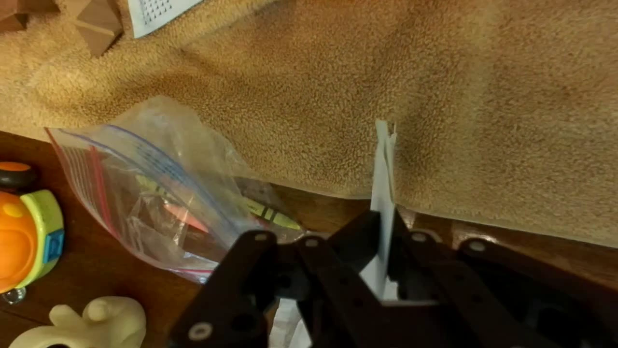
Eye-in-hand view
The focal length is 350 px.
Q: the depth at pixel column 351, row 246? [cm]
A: Roughly 12.7cm from the viewpoint.
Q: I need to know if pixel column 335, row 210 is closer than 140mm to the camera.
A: No
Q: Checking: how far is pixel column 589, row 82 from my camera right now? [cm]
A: Depth: 20.2cm.
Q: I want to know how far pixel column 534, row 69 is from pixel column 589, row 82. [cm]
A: Approximately 3.0cm.
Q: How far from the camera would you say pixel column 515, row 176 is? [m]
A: Pixel column 515, row 176 sits about 0.219m away.
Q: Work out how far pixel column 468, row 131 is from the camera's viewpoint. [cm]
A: I'd say 21.8cm.
